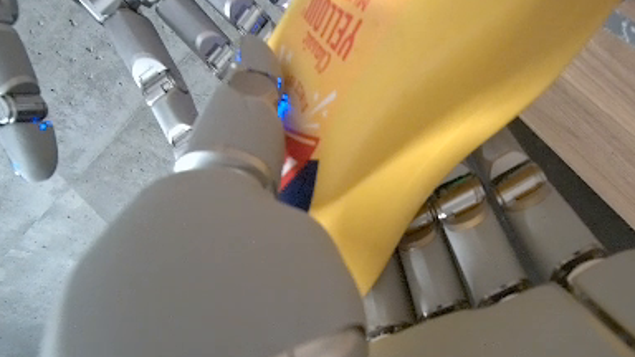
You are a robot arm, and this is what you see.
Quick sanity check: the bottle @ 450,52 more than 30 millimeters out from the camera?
Yes.
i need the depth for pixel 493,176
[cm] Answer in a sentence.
Pixel 493,176 lies at roughly 9.8 centimeters from the camera.
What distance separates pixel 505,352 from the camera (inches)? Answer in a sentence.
Relative to the camera, pixel 505,352 sits at a depth of 2.2 inches.
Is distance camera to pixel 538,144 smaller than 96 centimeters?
Yes.
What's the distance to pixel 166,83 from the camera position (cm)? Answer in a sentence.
Pixel 166,83 lies at roughly 20.2 centimeters from the camera.
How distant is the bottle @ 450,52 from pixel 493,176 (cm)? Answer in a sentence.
The estimated distance from the bottle @ 450,52 to pixel 493,176 is 3.6 centimeters.
